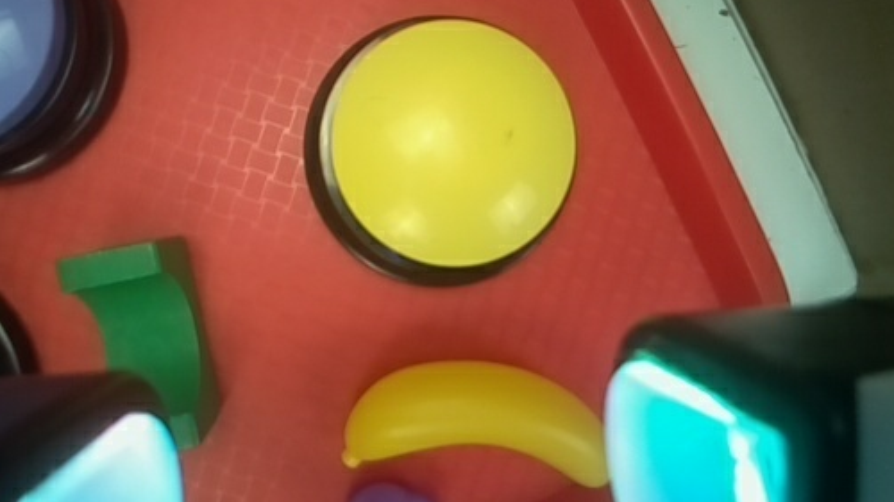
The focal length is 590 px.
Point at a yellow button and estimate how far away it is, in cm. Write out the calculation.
Position in the image: (449, 124)
Edge pixels: (322, 143), (574, 143)
Apparent size = 574 - 322 = 252 px
Real size ~ 7.3 cm
Depth = focal length * real size / apparent size = 590 * 7.3 / 252 = 17.1 cm
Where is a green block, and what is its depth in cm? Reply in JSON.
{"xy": [138, 290], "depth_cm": 17.3}
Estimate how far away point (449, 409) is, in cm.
17.6
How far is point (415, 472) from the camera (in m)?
0.20
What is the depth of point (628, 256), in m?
0.21
